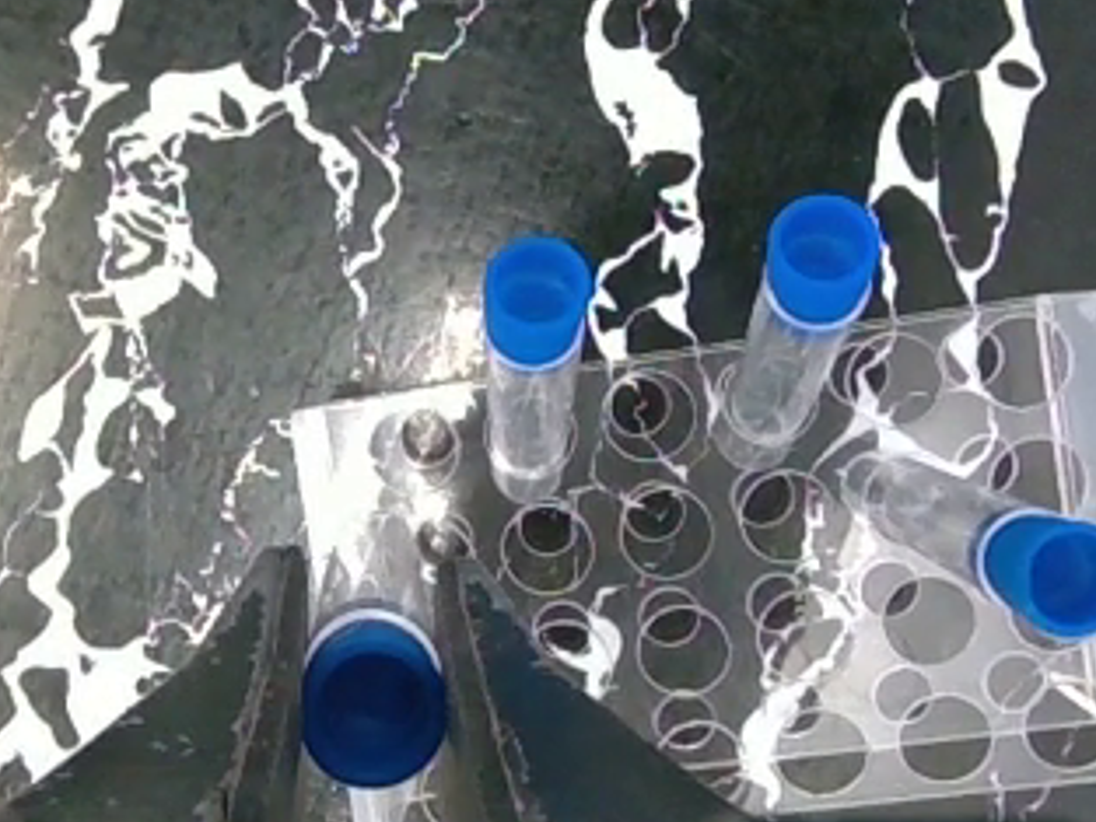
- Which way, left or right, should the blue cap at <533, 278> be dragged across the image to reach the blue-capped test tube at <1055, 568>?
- right
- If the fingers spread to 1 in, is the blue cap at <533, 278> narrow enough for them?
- yes
